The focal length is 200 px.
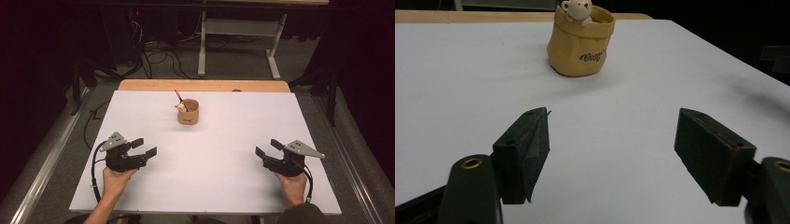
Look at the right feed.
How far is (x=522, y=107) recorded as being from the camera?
220mm

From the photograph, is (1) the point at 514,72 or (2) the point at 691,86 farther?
(2) the point at 691,86

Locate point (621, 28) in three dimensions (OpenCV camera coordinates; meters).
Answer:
(0.069, -0.198, 0.477)

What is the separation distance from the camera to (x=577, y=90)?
0.874 ft

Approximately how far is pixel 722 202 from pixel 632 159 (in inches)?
5.25

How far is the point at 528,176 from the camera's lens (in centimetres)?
7.6

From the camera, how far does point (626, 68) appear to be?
0.341 meters

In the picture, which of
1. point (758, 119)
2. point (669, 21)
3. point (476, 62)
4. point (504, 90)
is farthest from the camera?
point (669, 21)

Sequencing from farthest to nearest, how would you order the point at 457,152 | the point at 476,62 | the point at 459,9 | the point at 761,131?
1. the point at 459,9
2. the point at 761,131
3. the point at 476,62
4. the point at 457,152

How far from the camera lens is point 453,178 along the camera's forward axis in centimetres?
5.8

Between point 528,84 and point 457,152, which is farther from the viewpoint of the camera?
point 528,84

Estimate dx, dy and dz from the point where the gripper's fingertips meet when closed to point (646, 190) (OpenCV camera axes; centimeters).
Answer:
(3.9, 6.4, 7.0)

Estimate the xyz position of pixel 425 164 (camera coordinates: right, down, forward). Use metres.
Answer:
(-0.128, 0.040, 0.153)

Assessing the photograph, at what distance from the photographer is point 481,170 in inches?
2.41

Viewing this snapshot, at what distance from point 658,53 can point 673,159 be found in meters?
0.269

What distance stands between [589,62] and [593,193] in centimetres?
17.0

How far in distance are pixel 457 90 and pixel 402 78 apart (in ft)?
0.176

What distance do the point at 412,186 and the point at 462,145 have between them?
0.041 meters

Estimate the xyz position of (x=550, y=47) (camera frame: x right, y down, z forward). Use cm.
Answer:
(-5.6, -8.7, 27.2)

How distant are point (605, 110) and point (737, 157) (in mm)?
187

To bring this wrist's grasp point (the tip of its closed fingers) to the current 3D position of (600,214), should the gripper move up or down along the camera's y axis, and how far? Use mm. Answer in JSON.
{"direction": "down", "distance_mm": 73}

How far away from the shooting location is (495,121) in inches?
7.79

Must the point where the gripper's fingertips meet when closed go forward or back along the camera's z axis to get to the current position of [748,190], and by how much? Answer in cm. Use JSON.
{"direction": "back", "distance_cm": 4.6}

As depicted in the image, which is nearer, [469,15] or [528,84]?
[528,84]

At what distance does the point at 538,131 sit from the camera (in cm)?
8.6

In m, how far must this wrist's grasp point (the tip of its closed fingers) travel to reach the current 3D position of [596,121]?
0.119

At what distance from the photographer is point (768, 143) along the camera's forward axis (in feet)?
0.932
